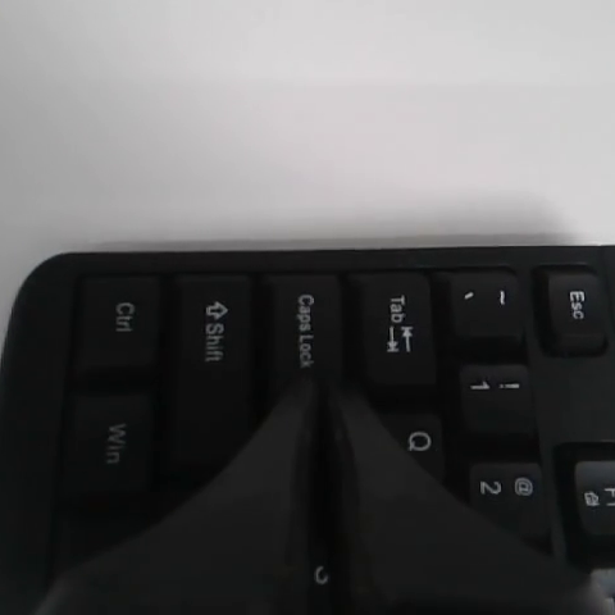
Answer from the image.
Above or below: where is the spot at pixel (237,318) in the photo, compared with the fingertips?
above
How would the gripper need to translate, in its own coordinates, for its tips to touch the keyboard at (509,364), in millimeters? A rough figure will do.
39 right, then 11 up, then 16 forward
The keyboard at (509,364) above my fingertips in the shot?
yes
